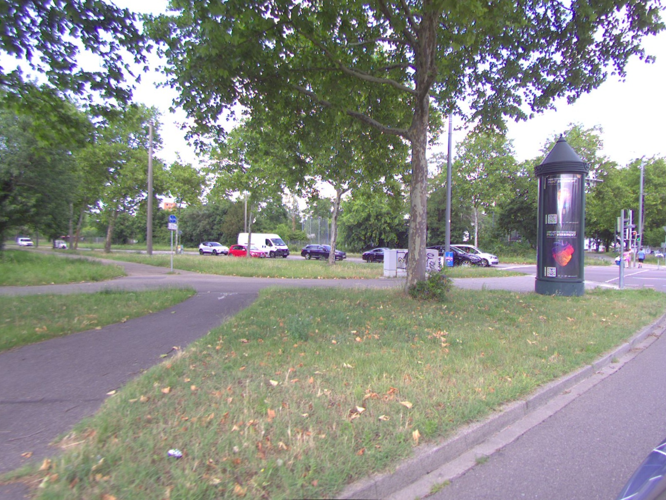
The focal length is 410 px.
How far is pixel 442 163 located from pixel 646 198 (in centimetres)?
2528

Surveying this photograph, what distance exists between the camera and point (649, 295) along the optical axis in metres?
12.9

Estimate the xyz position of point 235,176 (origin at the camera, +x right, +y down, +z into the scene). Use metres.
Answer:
(-7.28, -5.29, 30.92)

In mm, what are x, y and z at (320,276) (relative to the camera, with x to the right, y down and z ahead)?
(-607, 1201, 19835)

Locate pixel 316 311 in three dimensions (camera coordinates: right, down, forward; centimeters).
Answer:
(-32, 113, 791)

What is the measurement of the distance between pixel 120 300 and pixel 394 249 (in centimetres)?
1394

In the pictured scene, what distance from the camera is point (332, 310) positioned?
8086 millimetres

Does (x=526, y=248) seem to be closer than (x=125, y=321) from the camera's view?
No

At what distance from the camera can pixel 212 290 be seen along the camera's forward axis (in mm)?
13720

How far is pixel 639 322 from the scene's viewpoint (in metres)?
7.95

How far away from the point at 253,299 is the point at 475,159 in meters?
40.2

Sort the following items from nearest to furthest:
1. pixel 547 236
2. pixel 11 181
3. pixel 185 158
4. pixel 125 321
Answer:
pixel 125 321
pixel 547 236
pixel 11 181
pixel 185 158

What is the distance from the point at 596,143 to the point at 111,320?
1896 inches

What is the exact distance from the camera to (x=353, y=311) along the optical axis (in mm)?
8276

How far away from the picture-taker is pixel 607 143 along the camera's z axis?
1718 inches

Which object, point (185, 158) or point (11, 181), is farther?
point (185, 158)

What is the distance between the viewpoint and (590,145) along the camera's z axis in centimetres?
4201

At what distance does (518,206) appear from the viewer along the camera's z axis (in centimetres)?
5262

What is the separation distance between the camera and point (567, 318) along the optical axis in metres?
8.09

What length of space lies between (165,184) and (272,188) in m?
17.4

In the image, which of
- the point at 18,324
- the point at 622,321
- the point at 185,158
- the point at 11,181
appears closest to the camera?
the point at 18,324

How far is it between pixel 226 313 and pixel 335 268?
50.5 ft

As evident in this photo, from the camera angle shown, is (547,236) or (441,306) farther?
(547,236)
